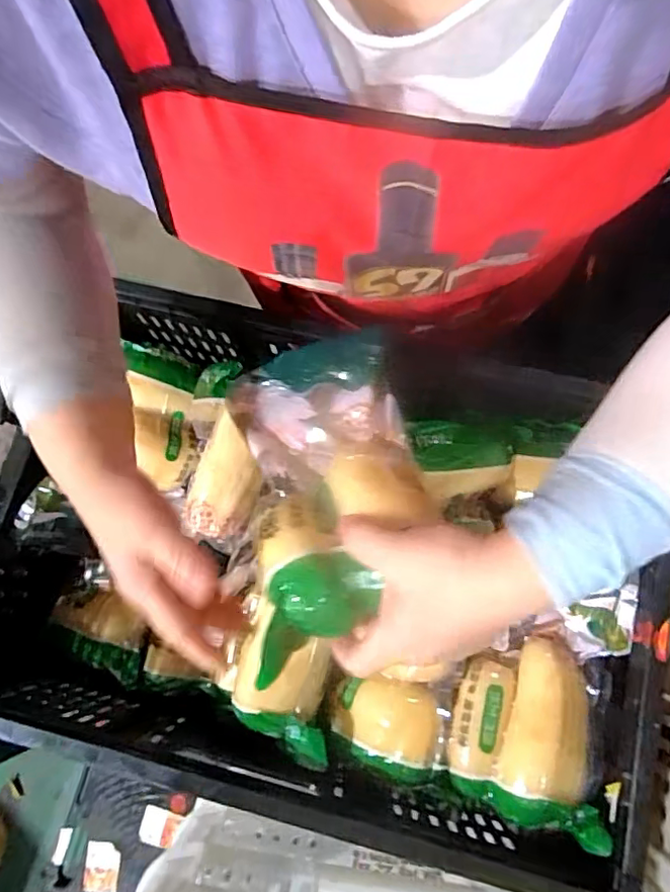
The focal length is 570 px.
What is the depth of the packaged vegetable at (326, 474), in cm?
39.9
